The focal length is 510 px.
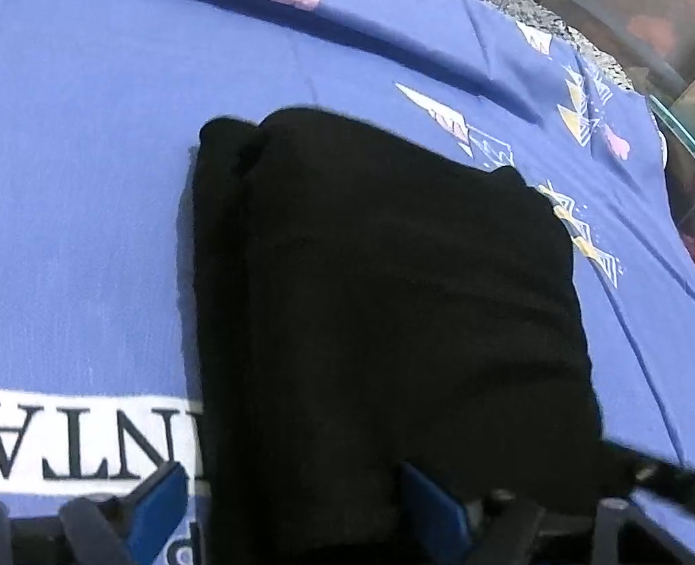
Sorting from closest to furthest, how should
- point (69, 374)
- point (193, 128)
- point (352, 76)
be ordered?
point (69, 374)
point (193, 128)
point (352, 76)

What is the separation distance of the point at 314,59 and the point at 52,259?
33.6cm

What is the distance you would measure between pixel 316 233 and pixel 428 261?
48mm

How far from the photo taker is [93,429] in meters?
0.14

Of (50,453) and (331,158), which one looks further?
(331,158)

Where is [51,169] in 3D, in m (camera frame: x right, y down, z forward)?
(-0.134, -0.057, 0.205)

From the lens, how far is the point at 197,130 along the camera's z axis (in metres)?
0.28

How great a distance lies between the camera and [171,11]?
382 millimetres

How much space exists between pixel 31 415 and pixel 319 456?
92 mm

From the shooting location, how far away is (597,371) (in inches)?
12.50

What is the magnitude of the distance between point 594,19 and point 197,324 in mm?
1256

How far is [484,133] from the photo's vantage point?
50.9cm

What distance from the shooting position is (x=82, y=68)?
26.9 cm

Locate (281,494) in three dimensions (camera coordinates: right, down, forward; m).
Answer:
(-0.018, 0.059, 0.134)

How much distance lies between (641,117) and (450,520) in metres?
0.92

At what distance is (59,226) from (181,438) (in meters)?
0.10

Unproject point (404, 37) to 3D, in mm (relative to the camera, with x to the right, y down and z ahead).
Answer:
(66, -268, 513)

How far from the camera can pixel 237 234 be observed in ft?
0.66

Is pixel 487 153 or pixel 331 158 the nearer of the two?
pixel 331 158

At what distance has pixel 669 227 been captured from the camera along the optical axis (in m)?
0.71

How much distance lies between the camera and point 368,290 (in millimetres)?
185

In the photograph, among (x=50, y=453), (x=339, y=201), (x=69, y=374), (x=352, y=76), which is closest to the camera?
(x=50, y=453)

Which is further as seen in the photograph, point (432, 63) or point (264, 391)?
point (432, 63)
